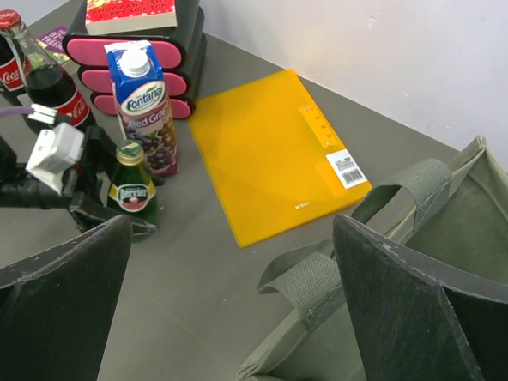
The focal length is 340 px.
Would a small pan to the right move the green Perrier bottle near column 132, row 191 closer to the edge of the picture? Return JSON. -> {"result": "yes"}
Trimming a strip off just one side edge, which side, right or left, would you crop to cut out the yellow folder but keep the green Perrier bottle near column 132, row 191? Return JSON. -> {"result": "right"}
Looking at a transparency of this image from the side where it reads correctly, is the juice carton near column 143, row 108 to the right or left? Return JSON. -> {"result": "left"}
